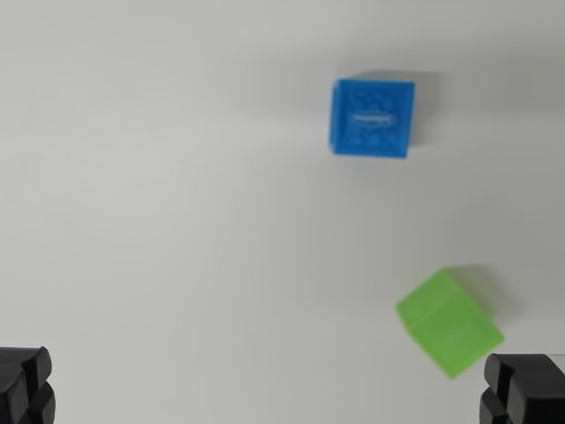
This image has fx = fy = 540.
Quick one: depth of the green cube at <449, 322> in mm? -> 421 millimeters.
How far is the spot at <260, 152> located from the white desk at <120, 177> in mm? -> 121 millimeters.
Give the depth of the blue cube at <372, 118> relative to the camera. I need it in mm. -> 395 millimeters.
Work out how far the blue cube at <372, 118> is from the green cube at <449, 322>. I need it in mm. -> 168 millimeters.
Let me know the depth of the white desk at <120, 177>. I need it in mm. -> 461 millimeters.
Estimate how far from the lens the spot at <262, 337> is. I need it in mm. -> 484 millimeters.
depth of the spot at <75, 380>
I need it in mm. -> 499 millimeters.
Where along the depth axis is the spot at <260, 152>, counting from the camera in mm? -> 452 millimeters.
